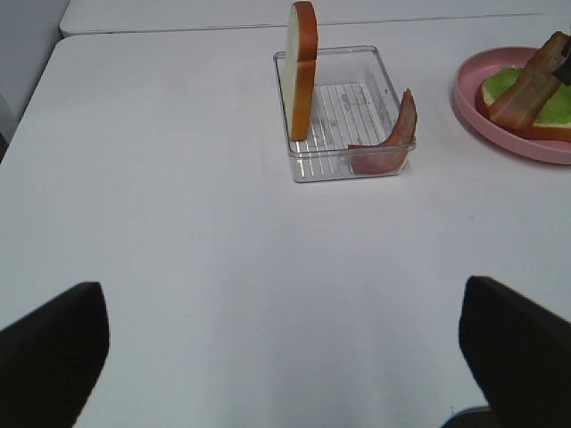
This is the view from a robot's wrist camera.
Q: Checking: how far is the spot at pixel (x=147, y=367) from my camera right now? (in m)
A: Looks like 0.36 meters.
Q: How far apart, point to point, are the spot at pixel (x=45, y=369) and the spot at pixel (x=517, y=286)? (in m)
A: Roughly 0.41 meters in a straight line.
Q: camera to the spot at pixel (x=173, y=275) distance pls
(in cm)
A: Estimated at 41 centimeters.
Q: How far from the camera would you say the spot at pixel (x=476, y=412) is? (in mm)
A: It's 336 millimeters away.
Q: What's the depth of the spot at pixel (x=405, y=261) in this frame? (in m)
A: Maybe 0.42 meters.
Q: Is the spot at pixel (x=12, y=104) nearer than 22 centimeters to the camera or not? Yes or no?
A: no
